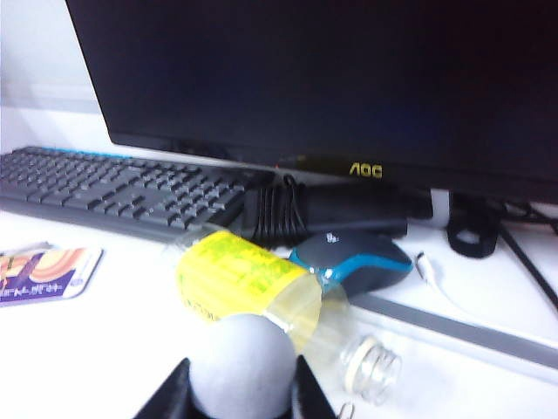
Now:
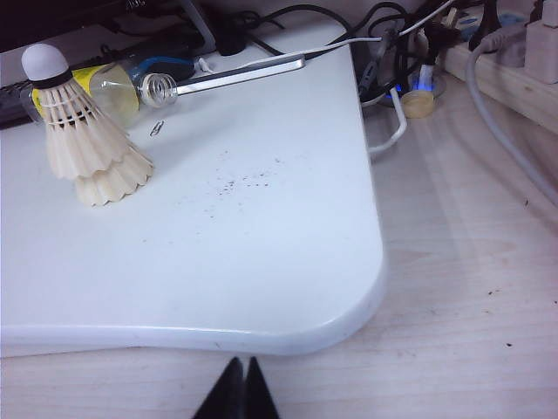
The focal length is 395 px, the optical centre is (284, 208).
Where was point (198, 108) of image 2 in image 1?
[420, 406]
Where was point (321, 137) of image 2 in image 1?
out of view
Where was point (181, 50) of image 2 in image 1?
[397, 223]
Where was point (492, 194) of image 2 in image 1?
out of view
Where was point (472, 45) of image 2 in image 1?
out of view
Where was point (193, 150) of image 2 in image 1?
out of view
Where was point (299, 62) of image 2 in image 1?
out of view
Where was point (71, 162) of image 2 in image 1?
out of view
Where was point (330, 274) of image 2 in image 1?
out of view
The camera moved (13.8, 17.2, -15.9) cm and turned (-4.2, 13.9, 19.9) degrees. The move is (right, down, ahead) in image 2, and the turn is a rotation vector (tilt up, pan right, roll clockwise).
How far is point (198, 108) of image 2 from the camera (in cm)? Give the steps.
In image 1: (420, 406)
Lens distortion: small
With the camera's turn undone = (420, 406) rotated by (4.2, -13.9, -19.9) degrees = (367, 323)
Shift in y = 323 - 108 = 215 px
Pixels from centre = 323 - 208 = 115 px
Depth = (focal length * move down - pixels from centre * move ahead) / shift = (395 * 17.2 - 115 * (-15.9)) / 215 = (6794 - (-1828.5)) / 215 = 8622.5 / 215 = 40.1 cm
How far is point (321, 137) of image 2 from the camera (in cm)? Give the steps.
In image 1: out of view, so can't triangulate
Depth: about 29.8 cm
